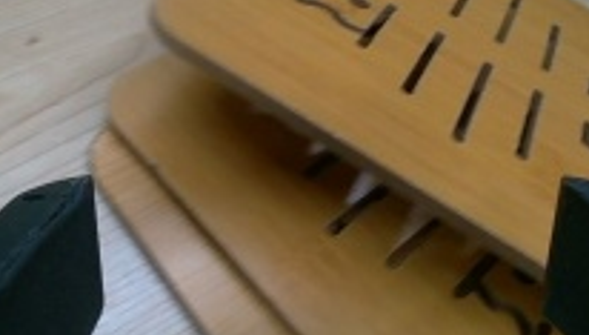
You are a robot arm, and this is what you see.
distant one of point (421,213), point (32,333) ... Point (421,213)
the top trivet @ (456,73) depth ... 6.3 inches
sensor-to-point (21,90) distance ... 6.4 inches
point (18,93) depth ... 6.4 inches
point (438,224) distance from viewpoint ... 6.3 inches
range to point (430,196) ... 5.0 inches
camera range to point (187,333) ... 5.4 inches
